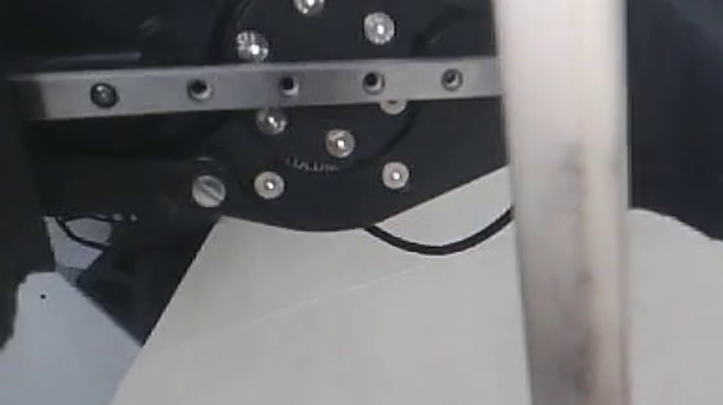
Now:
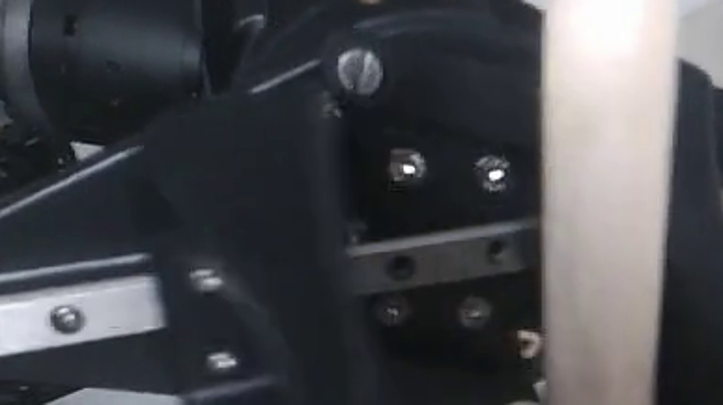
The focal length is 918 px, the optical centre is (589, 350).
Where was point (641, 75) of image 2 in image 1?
moved
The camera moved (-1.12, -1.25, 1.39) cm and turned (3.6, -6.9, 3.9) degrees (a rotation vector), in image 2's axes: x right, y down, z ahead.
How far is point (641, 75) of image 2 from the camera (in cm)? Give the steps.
Match in image 1: it moved, so can't triangulate
Estimated depth ≈ 7.3 cm
